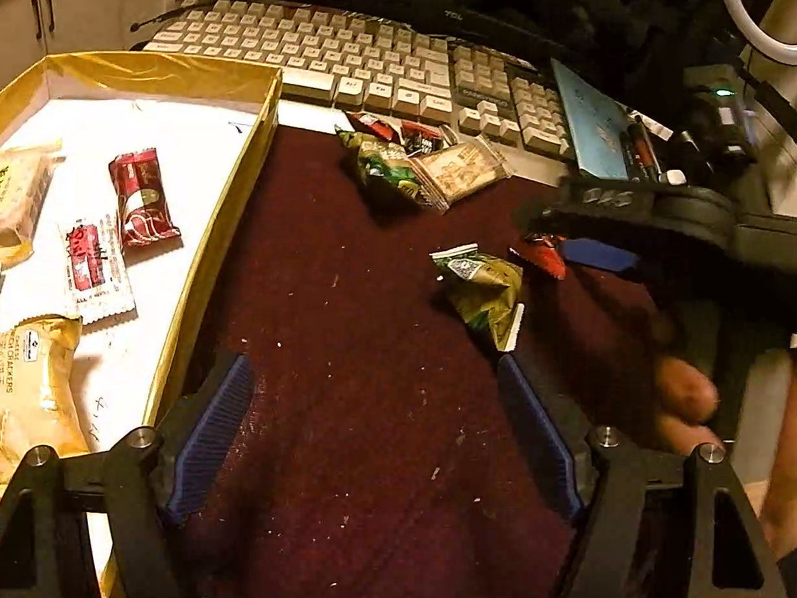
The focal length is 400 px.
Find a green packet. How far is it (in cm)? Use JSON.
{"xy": [484, 287], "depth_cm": 19.4}
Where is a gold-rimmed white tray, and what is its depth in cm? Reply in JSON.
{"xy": [213, 227], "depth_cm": 15.8}
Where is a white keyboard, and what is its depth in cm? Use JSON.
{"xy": [354, 59], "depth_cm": 32.0}
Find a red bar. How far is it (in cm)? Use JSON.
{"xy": [141, 196], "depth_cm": 19.3}
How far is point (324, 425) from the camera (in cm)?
15.7
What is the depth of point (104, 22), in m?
0.93
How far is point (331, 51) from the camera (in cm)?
32.0
